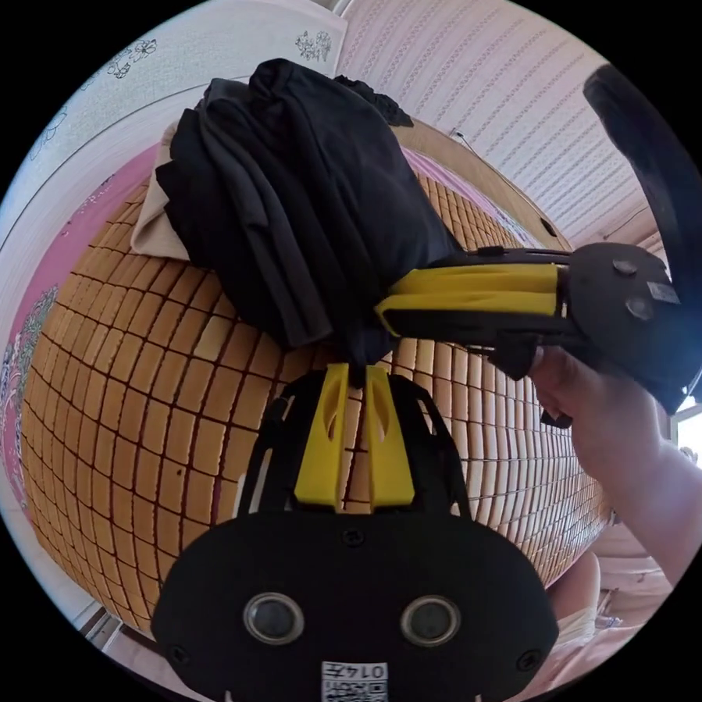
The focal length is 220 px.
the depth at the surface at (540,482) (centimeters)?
That's 23.8cm.
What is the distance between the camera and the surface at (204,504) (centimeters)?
13.1cm, roughly.
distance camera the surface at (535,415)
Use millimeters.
It's 276mm away.
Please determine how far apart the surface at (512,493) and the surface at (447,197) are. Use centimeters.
Straight line: 66.8cm.
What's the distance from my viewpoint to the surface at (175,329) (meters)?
0.171m or so.
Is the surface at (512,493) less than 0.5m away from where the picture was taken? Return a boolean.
True
